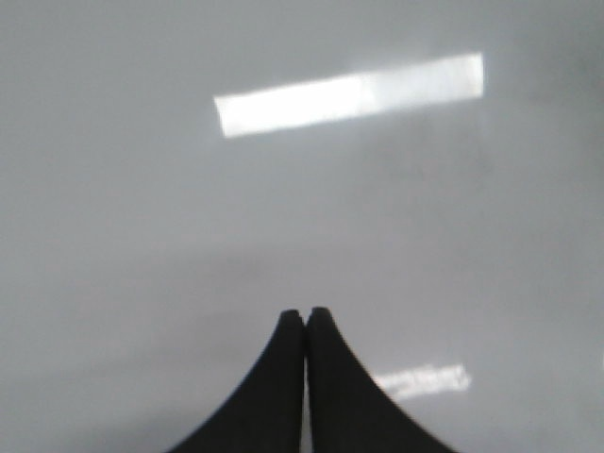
the surface at (245, 204) distance from the surface at (525, 394) = 12.2 centimeters.
estimated depth of the surface at (62, 123) = 19.4 centimeters.
3D distance between the surface at (219, 149) and the surface at (119, 208) = 4.6 centimeters.
depth to the surface at (307, 192) = 18.3 centimeters.
the surface at (409, 38) or the surface at (525, 394) in front = The surface at (525, 394).
the surface at (245, 204) range from camera = 18.3 centimeters.
